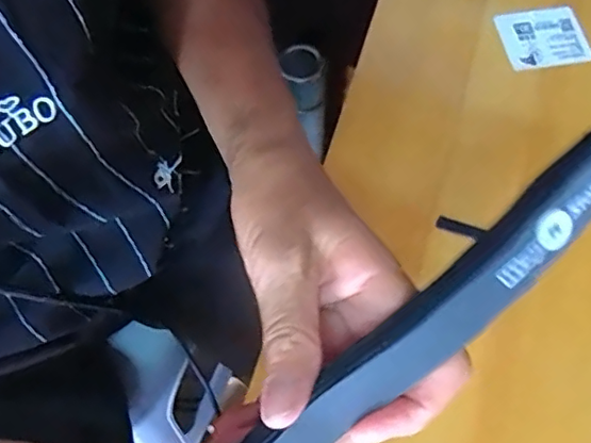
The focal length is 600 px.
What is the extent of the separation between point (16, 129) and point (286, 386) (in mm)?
151

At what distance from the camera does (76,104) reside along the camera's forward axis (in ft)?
0.85

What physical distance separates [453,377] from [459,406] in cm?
12.5

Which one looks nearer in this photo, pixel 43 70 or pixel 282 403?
pixel 282 403

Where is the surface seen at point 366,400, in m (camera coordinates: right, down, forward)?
(0.025, 0.063, 0.203)

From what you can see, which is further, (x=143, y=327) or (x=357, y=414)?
(x=143, y=327)

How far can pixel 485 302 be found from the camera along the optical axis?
193mm

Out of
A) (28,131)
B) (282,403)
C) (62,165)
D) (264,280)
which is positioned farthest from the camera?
(62,165)

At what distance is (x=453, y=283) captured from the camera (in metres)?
0.20

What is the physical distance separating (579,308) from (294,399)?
0.709 feet

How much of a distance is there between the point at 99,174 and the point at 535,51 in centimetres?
30.8

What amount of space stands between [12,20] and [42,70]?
2.2 centimetres

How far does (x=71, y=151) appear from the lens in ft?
0.92

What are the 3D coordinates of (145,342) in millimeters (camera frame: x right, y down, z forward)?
(-134, 109, 533)

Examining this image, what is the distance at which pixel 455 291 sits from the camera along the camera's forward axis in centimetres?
19.9

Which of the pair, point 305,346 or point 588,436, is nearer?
point 305,346

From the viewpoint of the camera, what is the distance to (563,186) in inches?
7.58

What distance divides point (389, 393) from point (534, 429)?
15.1cm

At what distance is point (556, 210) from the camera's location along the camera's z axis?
0.19m

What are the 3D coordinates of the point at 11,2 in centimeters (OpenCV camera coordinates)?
(-9.9, -7.6, 21.7)

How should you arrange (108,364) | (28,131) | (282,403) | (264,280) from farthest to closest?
(108,364) > (28,131) > (264,280) > (282,403)

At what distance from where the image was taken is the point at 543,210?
0.19 meters

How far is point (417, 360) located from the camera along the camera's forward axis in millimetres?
201
